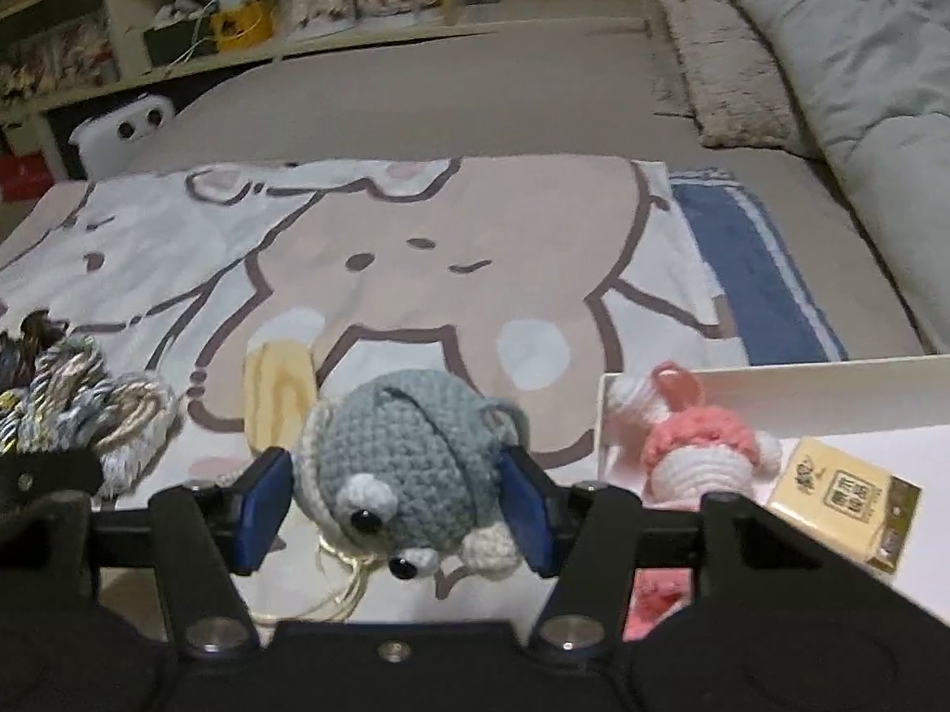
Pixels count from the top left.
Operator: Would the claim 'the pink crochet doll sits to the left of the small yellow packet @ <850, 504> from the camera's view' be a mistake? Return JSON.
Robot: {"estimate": "no"}
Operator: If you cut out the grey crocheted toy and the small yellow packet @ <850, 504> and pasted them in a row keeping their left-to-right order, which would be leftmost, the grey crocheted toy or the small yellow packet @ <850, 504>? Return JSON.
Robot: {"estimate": "the grey crocheted toy"}
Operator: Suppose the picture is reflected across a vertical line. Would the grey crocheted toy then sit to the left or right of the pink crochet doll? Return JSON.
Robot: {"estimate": "right"}
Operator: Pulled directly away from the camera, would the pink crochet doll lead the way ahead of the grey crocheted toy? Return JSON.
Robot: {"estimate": "yes"}
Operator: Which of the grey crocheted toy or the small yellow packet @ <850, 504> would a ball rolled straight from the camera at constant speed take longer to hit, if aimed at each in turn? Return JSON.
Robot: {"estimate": "the small yellow packet"}
